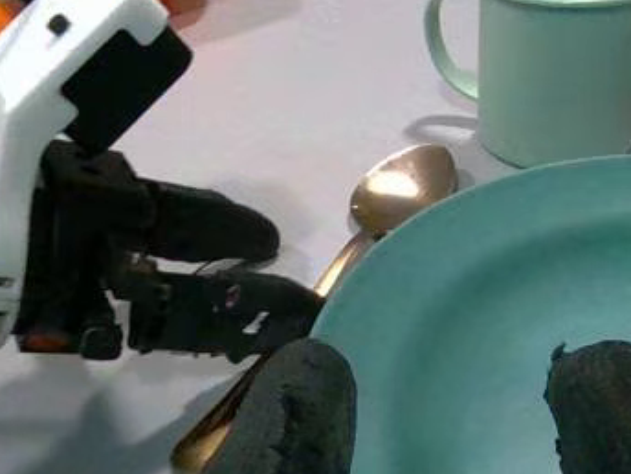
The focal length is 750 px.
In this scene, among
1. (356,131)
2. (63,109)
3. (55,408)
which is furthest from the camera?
(356,131)

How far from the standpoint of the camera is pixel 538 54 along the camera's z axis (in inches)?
11.59

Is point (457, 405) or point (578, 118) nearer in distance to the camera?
point (457, 405)

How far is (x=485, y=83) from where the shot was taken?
326 millimetres

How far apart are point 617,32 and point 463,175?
0.286 feet

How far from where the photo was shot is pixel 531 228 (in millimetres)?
253

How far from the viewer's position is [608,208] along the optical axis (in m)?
0.26

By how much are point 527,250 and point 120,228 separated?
0.430 feet

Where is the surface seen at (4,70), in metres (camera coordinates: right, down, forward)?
(-0.081, -0.043, 0.211)

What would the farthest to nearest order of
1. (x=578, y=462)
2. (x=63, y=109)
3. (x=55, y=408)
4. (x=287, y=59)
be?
(x=287, y=59)
(x=55, y=408)
(x=63, y=109)
(x=578, y=462)

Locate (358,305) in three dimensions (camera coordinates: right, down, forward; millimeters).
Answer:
(13, 21, 226)

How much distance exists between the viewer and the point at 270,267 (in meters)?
0.30

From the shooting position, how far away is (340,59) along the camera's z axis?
0.46m

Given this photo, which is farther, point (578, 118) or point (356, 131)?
point (356, 131)

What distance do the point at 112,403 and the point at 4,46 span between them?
0.11 metres

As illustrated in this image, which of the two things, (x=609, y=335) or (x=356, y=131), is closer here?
(x=609, y=335)

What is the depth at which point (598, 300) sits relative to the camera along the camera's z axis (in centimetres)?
24.1

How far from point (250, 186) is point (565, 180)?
0.492ft

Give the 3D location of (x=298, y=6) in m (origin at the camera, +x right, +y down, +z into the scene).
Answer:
(-0.011, -0.162, 0.552)

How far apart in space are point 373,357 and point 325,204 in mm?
125

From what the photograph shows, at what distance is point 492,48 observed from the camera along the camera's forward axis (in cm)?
30.9

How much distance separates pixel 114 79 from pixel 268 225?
0.338 ft

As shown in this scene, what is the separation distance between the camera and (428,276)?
23.8cm
